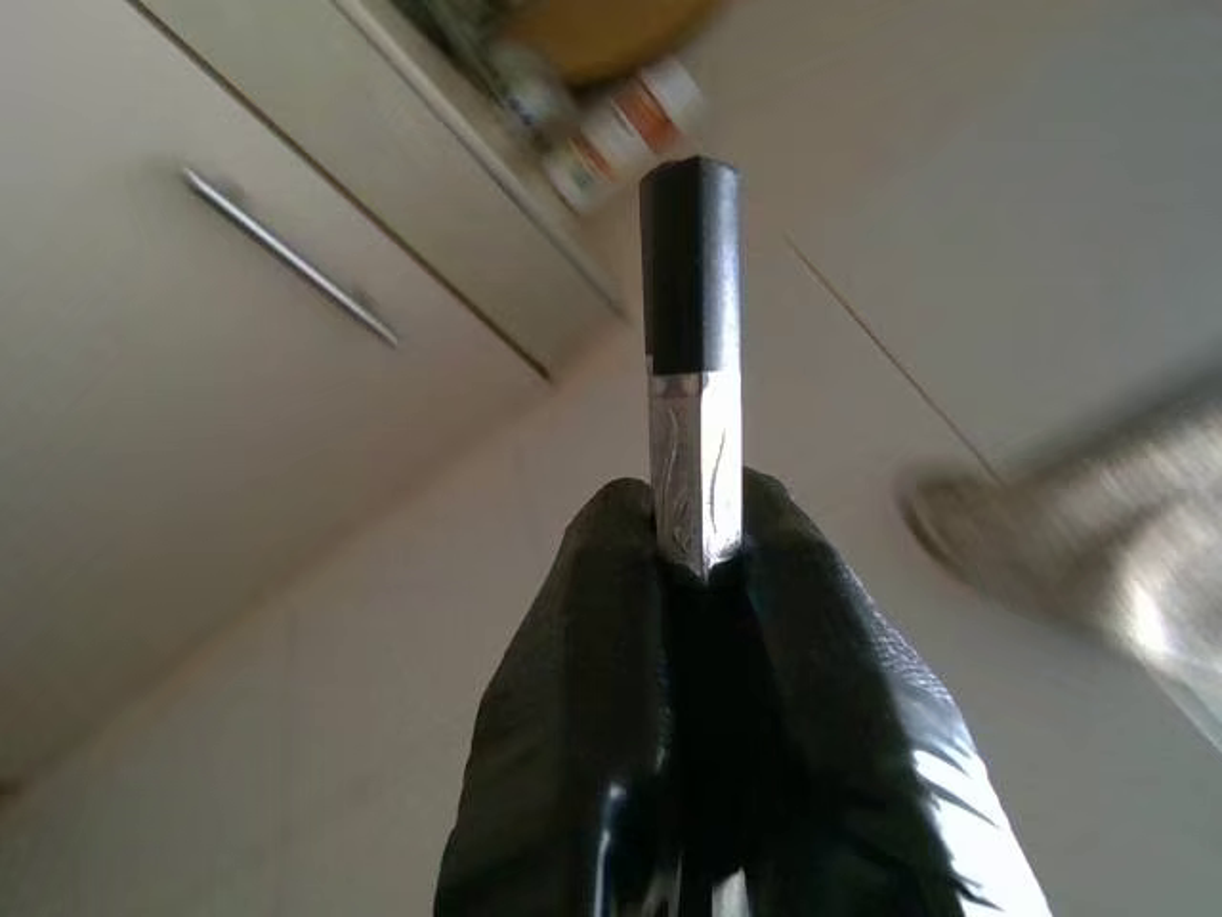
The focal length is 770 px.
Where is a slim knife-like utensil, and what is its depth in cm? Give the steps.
Pixel: (690, 199)
Endpoints: (689, 159), (699, 577)
Size in pixels = √((699 - 689)² + (577 - 159)²) = 418 px
Real size ≈ 3.9 cm
Depth = focal length · real size / size in pixels = 770 · 3.9 / 418 = 7.2 cm
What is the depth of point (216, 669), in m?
0.808
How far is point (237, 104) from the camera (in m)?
0.426
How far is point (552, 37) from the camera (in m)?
0.851
